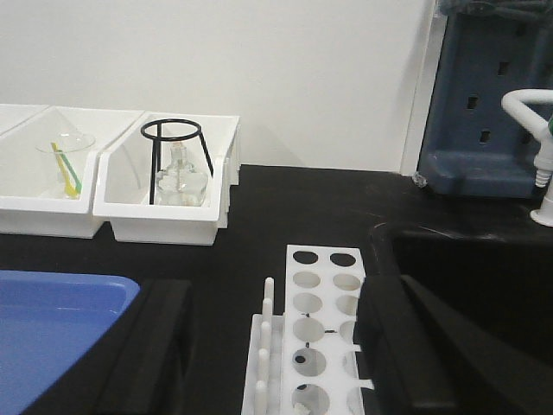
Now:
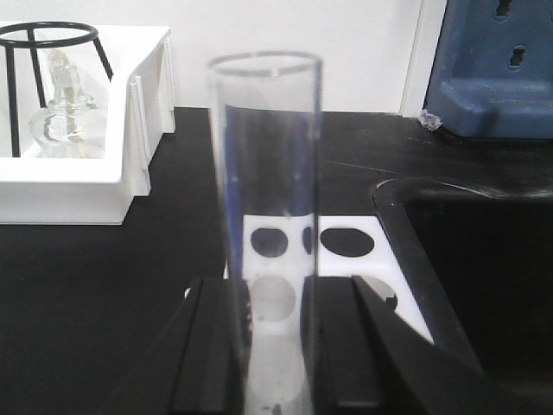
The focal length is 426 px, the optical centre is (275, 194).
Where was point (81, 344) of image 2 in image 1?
[200, 308]
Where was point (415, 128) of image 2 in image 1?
[409, 185]
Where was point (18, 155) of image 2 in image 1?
[152, 203]
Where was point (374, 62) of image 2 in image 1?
[380, 136]
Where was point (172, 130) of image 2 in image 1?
[237, 183]
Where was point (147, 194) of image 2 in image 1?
[226, 226]
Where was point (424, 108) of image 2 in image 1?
[417, 170]
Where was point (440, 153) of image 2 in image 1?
[423, 205]
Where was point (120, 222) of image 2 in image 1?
[211, 244]
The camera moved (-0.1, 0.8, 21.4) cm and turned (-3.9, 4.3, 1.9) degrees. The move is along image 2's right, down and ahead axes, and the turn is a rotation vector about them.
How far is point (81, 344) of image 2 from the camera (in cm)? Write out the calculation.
Same point in image 1: (200, 308)
Lens distortion: small
Corrected for the turn = (200, 308) rotated by (3.9, -4.3, -1.9) degrees = (171, 282)
Shift in x = 171 - 81 = 90 px
Pixels from centre = 171 - 275 = -104 px
Depth = (focal length · move right - pixels from centre · move ahead) / shift = (426 · (-0.1) - (-104) · 21.4) / 90 = (-42.6 - (-2225.6)) / 90 = 2183 / 90 = 24.3 cm
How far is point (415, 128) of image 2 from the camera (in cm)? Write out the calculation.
Same point in image 1: (409, 185)
Lens distortion: small
Corrected for the turn = (409, 185) rotated by (3.9, -4.3, -1.9) degrees = (374, 153)
Shift in x = 374 - 415 = -41 px
Pixels from centre = 374 - 275 = 99 px
Depth = (focal length · move right - pixels from centre · move ahead) / shift = (426 · (-0.1) - 99 · 21.4) / (-41) = (-42.6 - 2118.6) / (-41) = -2161.2 / (-41) = 52.7 cm
